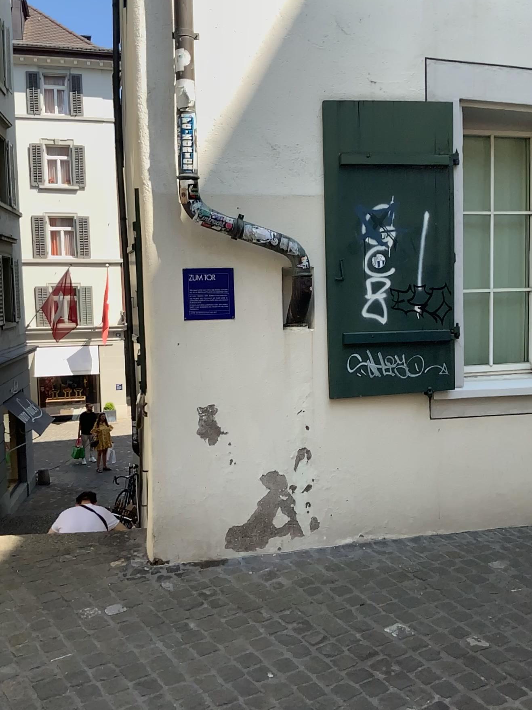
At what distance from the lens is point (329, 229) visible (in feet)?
11.9

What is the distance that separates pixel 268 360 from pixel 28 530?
86.2 inches

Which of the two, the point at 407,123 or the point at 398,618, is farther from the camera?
the point at 407,123

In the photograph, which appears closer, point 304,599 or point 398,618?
point 398,618

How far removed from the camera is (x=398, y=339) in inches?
147

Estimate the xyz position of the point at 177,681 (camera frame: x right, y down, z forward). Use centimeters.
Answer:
(-33, 122, 245)

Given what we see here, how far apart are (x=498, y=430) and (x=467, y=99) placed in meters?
2.01

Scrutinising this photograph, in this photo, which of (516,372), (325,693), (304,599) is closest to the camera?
(325,693)

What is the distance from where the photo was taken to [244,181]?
11.5 ft

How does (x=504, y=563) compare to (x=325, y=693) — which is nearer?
(x=325, y=693)

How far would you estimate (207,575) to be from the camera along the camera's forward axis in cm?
340

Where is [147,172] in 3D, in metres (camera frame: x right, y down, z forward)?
(-0.62, -0.96, 3.38)

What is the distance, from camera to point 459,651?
2.70 meters

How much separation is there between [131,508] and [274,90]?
118 inches

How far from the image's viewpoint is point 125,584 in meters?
3.32

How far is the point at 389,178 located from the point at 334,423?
4.71 feet

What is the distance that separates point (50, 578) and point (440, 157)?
316cm

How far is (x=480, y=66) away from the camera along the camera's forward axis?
376 cm

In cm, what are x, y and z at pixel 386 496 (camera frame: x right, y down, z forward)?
(72, 84, 387)

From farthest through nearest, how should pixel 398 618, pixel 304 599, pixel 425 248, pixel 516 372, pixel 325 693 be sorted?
pixel 516 372
pixel 425 248
pixel 304 599
pixel 398 618
pixel 325 693

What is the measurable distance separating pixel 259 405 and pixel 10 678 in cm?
175

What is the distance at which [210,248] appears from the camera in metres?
3.48

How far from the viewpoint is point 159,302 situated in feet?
11.3
